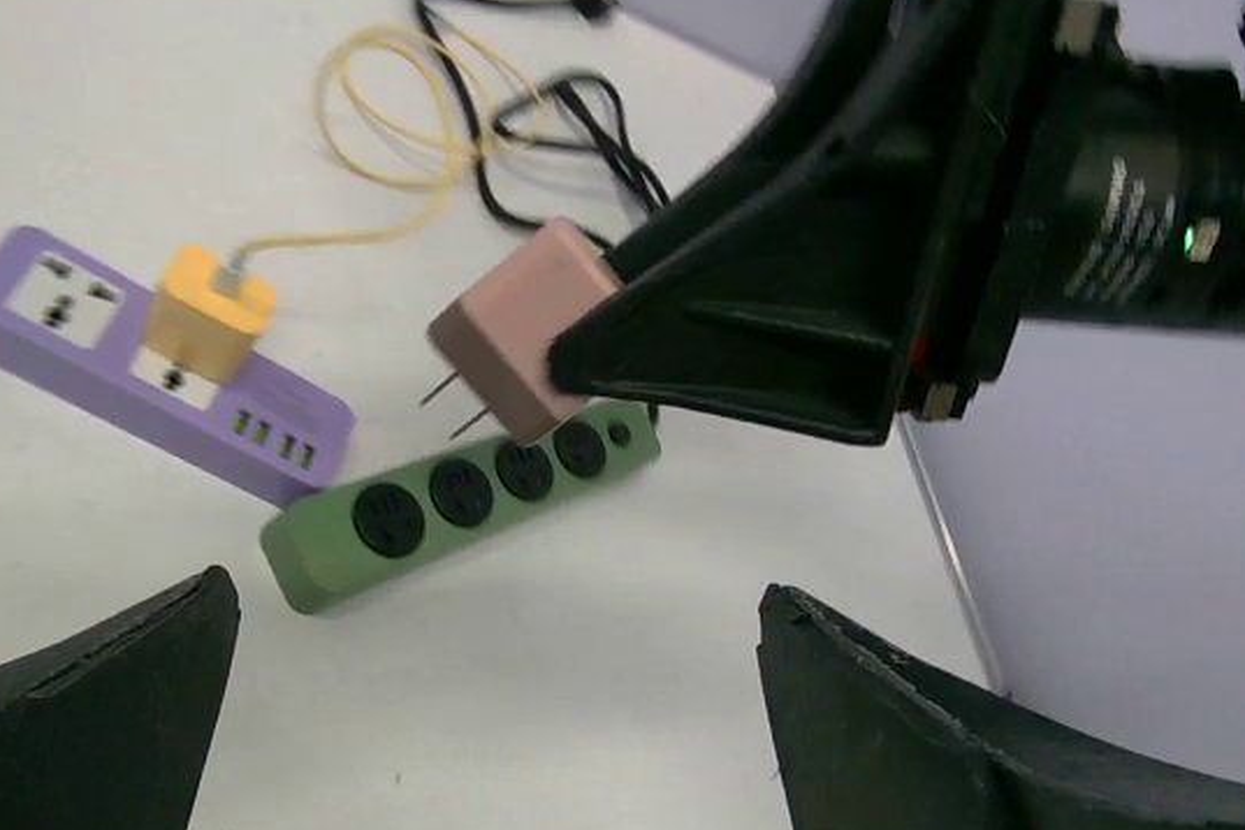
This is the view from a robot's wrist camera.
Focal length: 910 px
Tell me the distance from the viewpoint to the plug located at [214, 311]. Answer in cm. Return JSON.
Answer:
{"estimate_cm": 35.1}
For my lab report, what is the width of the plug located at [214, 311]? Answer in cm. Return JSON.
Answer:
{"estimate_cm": 4.0}
